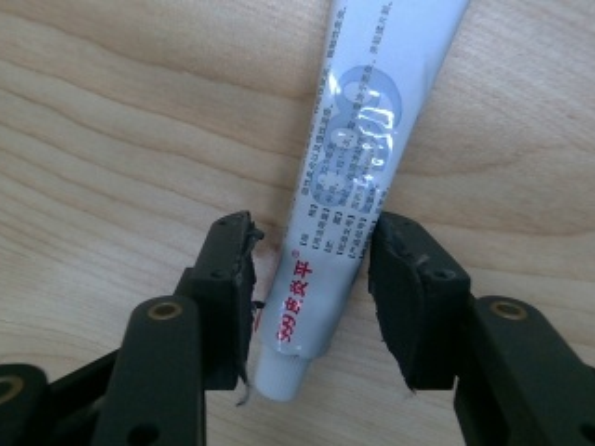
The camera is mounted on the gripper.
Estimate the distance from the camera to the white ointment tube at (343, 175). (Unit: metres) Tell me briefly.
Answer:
Estimated at 0.089 m.
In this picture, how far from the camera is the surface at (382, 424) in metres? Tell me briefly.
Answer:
About 0.134 m from the camera.
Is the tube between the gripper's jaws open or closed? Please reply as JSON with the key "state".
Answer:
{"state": "closed"}
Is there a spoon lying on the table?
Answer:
No, there isn't.
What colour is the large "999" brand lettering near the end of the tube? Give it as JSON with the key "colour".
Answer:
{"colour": "red"}
